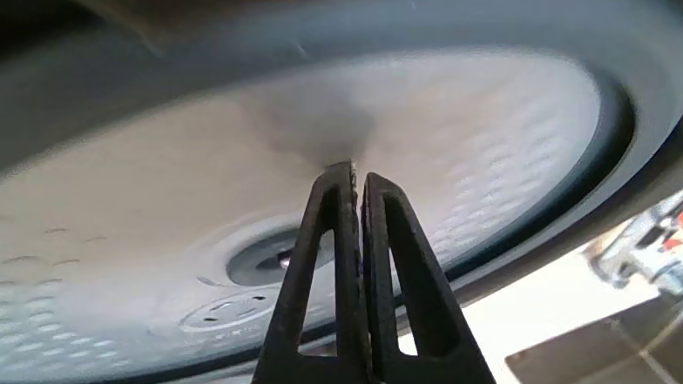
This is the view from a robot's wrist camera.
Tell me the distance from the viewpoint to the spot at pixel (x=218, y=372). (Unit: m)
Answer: roughly 0.268 m
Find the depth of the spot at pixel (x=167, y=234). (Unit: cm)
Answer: roughly 13.6 cm
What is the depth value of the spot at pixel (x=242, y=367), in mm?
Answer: roughly 270 mm
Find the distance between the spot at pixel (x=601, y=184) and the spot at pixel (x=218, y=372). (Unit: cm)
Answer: roughly 18.6 cm
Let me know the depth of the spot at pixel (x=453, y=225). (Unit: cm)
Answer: roughly 21.1 cm
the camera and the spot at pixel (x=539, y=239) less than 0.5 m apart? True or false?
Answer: true
